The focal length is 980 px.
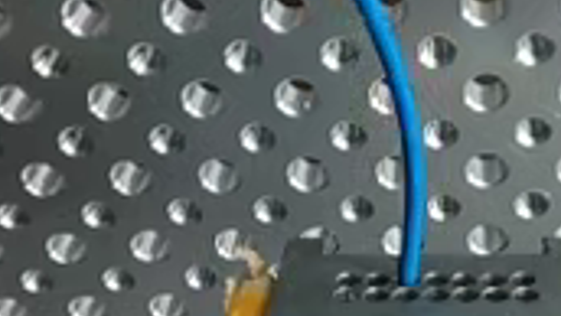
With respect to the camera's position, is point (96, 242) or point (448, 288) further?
point (96, 242)

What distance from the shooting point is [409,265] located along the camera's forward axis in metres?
0.130

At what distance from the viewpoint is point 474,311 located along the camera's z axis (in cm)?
12.2

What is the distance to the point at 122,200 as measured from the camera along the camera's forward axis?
0.233 m

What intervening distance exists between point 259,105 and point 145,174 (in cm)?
3.5

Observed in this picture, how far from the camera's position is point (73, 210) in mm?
237

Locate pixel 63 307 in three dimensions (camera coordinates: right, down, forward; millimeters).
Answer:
(-54, 38, 256)

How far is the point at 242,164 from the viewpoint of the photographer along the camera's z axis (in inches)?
8.76

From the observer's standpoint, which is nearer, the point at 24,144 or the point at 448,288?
the point at 448,288

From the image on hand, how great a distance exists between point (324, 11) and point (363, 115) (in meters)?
0.025

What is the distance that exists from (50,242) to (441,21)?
0.362 feet

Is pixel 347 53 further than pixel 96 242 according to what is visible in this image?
No

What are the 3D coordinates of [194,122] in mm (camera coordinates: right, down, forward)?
(-18, -8, 218)

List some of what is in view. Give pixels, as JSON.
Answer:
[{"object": "blue cable", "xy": [376, 24]}]

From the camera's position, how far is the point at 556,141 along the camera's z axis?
207 millimetres

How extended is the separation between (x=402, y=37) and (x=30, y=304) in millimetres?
121

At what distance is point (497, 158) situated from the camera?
0.701 ft

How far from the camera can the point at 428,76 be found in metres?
0.202
